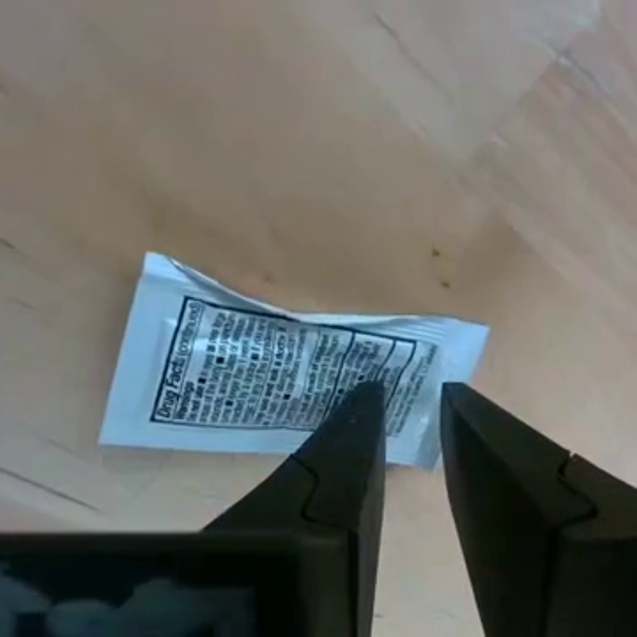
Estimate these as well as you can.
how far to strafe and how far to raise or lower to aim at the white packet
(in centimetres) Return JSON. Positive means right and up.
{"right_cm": -3.2, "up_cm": 1.4}
